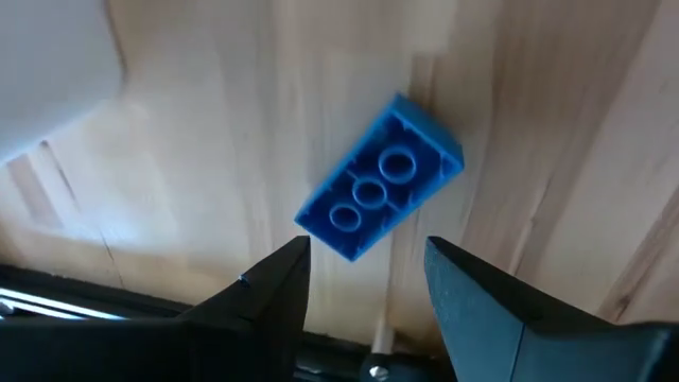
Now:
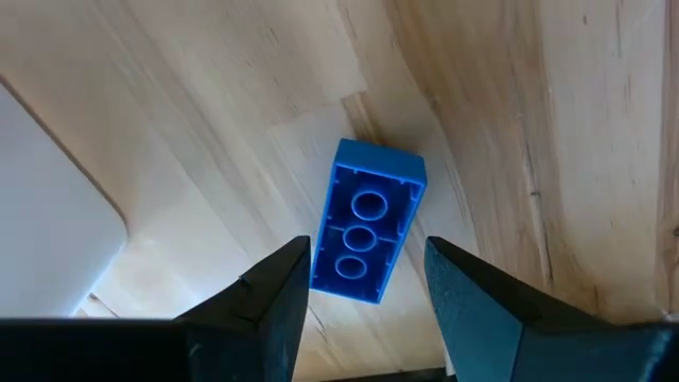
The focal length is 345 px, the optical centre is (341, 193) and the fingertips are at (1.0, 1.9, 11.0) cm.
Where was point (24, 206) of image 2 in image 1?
out of view
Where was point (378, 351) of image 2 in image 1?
[315, 307]
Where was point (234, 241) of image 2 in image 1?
[232, 150]
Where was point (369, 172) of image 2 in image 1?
[418, 133]
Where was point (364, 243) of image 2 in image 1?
[370, 200]
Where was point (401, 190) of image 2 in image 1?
[430, 164]
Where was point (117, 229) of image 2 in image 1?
[113, 78]
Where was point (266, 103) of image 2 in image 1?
[344, 29]
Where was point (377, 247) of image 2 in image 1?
[379, 209]
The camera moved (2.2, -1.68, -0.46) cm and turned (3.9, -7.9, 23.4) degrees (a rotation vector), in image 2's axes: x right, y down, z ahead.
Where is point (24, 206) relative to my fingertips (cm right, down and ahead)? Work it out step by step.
Match in image 1: out of view, so can't triangulate
Depth ≈ 12.9 cm
Right of the camera = (x − centre x) × depth / focal length = (24 − 341) × 12.9 / 345 = -11.9 cm
Down from the camera = (y − centre y) × depth / focal length = (206 − 193) × 12.9 / 345 = 0.5 cm
Offset = (right, down, depth) − fingertips = (-11.9, 0.5, 12.9) − (1.0, 1.9, 11.0) = (-12.9, -1.4, 1.9) cm
Between the fingers? no
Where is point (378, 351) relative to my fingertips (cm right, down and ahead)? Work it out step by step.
Match in image 1: (315, 307)
Lens distortion: small
With the camera's turn undone = (315, 307) rotated by (-3.9, 7.9, -23.4) degrees = (415, 325)
Shift in x = 415 − 378 = 37 px
Pixels from centre = 415 − 341 = 74 px
Depth = (focal length × move right − pixels from centre × move ahead) / shift = (345 × 2.2 − 74 × (-0.46)) / 37 = (759 − (-34.04)) / 37 = 793.04 / 37 = 21.4 cm
Right of the camera = (x − centre x) × depth / focal length = (378 − 341) × 21.4 / 345 = 2.3 cm
Down from the camera = (y − centre y) × depth / focal length = (351 − 193) × 21.4 / 345 = 9.8 cm
Offset = (right, down, depth) − fingertips = (2.3, 9.8, 21.4) − (1.0, 1.9, 11.0) = (1.3, 7.9, 10.4) cm
Between the fingers? no
